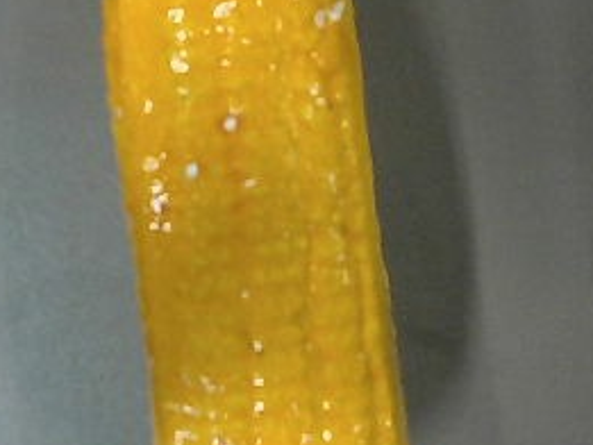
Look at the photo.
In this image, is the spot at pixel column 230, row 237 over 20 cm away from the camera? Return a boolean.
false
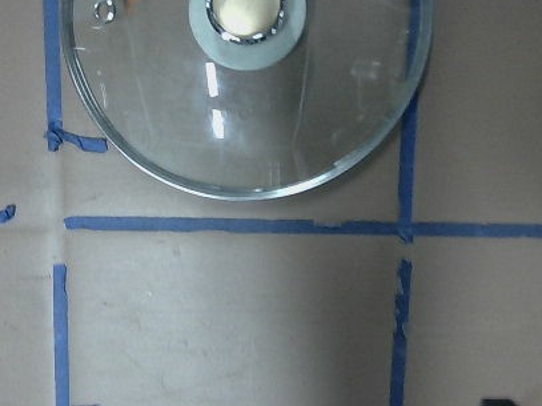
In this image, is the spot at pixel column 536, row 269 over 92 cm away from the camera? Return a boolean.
false
